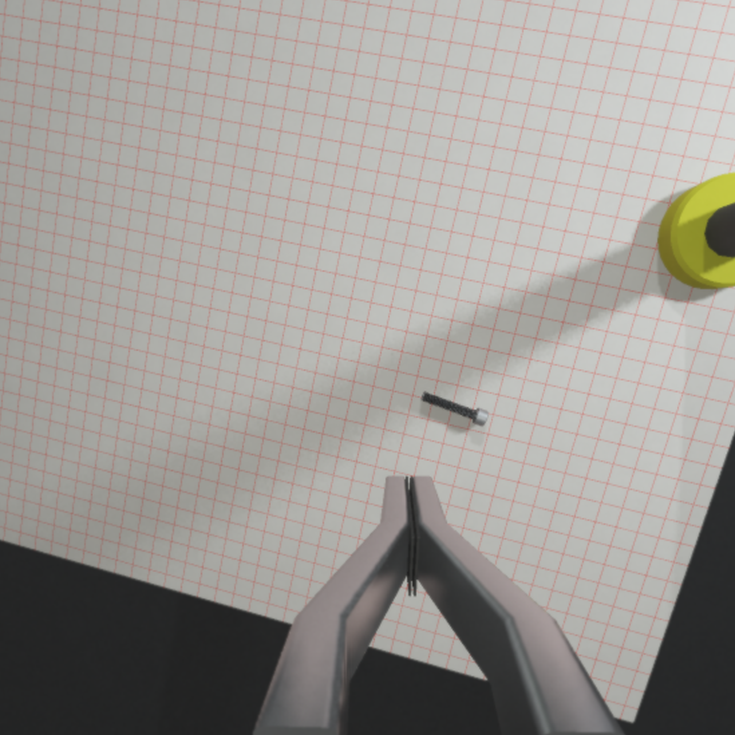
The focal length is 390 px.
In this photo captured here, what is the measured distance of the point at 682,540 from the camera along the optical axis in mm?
355

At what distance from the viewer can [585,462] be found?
1.174ft

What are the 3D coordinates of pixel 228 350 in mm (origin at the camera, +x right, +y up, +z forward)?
(-137, 18, 384)

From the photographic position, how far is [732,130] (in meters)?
0.32

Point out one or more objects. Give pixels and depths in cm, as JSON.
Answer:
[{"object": "bolt", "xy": [457, 409], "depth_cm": 35.3}]

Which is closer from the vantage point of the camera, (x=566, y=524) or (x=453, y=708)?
(x=566, y=524)

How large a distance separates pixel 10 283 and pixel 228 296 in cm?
23.5

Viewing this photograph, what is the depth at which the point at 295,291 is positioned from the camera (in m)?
0.37

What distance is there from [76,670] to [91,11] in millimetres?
2130

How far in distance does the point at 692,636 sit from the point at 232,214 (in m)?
1.82

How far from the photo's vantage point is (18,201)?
39.3 centimetres

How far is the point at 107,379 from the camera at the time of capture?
0.40 metres

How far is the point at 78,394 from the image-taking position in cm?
40.7

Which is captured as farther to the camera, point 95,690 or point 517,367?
point 95,690

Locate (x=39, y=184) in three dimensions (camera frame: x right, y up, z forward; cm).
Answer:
(-32.6, 18.3, 38.8)

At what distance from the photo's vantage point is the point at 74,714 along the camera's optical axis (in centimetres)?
156.9

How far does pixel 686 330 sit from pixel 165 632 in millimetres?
1871

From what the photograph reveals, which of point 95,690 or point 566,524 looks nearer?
point 566,524
